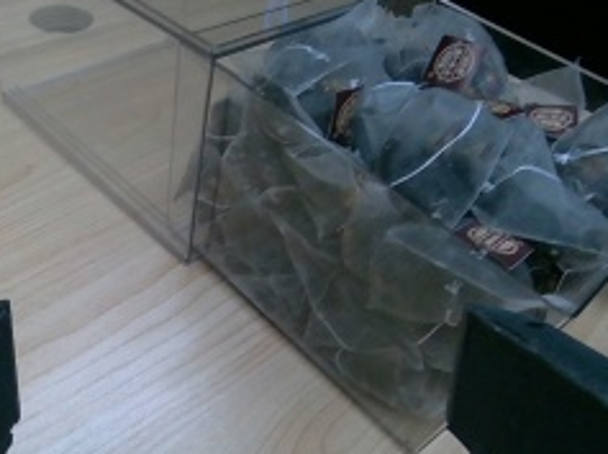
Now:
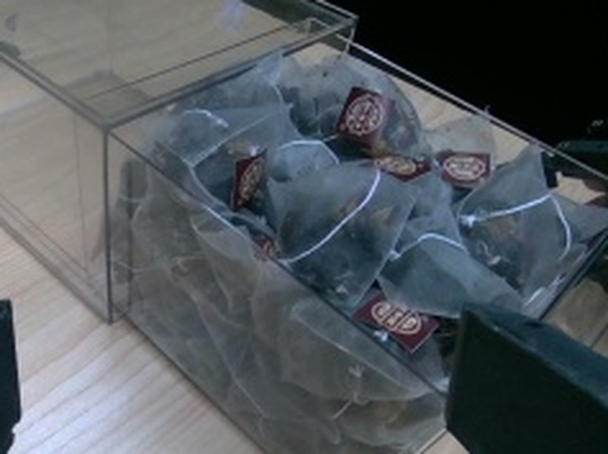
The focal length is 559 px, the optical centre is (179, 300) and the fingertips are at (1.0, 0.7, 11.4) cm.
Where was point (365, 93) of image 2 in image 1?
[456, 41]
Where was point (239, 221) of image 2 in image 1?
[339, 148]
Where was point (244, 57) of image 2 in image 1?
[337, 4]
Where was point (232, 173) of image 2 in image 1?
[331, 104]
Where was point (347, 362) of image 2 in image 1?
[444, 279]
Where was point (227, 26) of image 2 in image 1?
out of view
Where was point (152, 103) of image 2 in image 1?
[256, 37]
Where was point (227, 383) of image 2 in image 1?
[306, 318]
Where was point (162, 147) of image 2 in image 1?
[265, 79]
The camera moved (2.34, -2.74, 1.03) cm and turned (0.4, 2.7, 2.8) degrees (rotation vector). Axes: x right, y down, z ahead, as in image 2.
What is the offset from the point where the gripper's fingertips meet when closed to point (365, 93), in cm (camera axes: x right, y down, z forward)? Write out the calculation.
Match in image 1: (456, 41)
Lens distortion: small
Without the rotation = (456, 41) rotated by (-0.4, -2.7, -2.8) degrees = (411, 39)
Disparity in y = 39 - 93 = -54 px
Pixels from centre = 39 - 300 = -261 px
Depth = (focal length × move down - pixels from centre × move ahead) / disparity = (559 × (-2.74) - (-261) × 1.03) / (-54) = (-1531.66 - (-268.83)) / (-54) = -1262.83 / (-54) = 23.4 cm
Right of the camera = (x - centre x) × depth / focal length = (365 - 179) × 23.4 / 559 = 7.8 cm
Down from the camera = (y - centre y) × depth / focal length = (93 - 300) × 23.4 / 559 = -8.7 cm
From the fingertips = (right, down, depth) - fingertips = (7.8, -8.7, 23.4) - (1.0, 0.7, 11.4) = (6.8, -9.4, 12.0) cm
Would the fingertips close on that exact spot? no
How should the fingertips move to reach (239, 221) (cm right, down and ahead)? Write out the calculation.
Match in image 1: (339, 148)
Lens distortion: small
Without the rotation = (339, 148) rotated by (-0.4, -2.7, -2.8) degrees = (303, 147)
Disparity in y = 147 - 221 = -74 px
Pixels from centre = 147 - 300 = -153 px
Depth = (focal length × move down - pixels from centre × move ahead) / disparity = (559 × (-2.74) - (-153) × 1.03) / (-74) = (-1531.66 - (-157.59)) / (-74) = -1374.07 / (-74) = 18.6 cm
Right of the camera = (x - centre x) × depth / focal length = (239 - 179) × 18.6 / 559 = 2.0 cm
Down from the camera = (y - centre y) × depth / focal length = (221 - 300) × 18.6 / 559 = -2.6 cm
From the fingertips = (right, down, depth) - fingertips = (2.0, -2.6, 18.6) - (1.0, 0.7, 11.4) = (1.0, -3.3, 7.2) cm
Would the fingertips close on that exact spot? no
